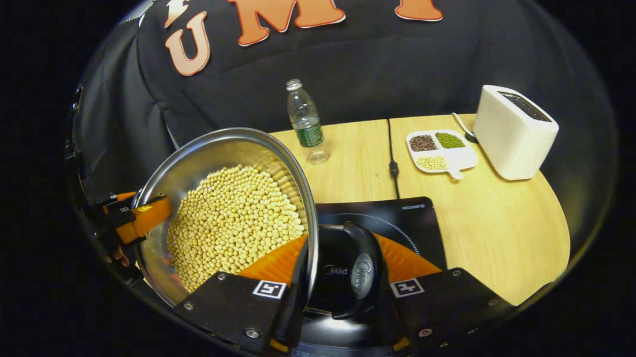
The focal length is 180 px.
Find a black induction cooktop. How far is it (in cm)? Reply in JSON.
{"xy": [410, 220], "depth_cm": 23.6}
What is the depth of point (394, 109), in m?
0.611
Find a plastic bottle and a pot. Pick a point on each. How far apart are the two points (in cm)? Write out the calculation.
Plastic bottle: pixel (306, 121), depth ≈ 39.2 cm
Pot: pixel (214, 150), depth ≈ 20.7 cm
Difference across the image ≈ 12.3 cm
Depth difference = 39.2 − 20.7 = 18.5 cm
Distance = √(difference across the image² + depth difference²) = √(12.3² + 18.5²) = 22.2 cm
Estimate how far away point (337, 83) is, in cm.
56.1
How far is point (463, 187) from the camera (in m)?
0.298
